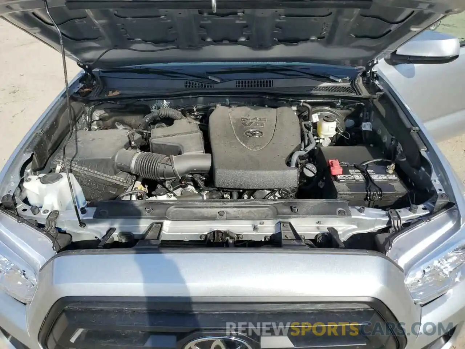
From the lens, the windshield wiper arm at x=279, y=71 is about 7 ft away.
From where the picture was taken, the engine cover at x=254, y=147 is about 6 ft away.
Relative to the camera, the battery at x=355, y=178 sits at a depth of 6 ft.
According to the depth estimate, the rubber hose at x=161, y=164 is 6 ft from the camera.
